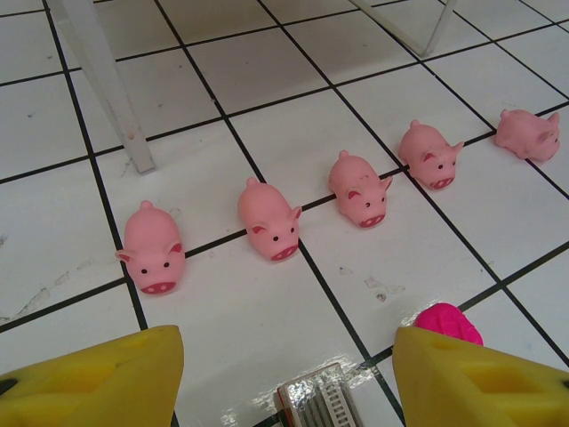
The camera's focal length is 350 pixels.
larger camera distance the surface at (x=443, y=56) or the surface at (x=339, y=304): surface at (x=443, y=56)
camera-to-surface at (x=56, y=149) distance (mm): 244
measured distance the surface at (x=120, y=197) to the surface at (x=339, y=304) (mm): 154
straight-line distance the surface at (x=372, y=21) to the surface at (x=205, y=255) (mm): 309
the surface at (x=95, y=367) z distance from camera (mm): 71
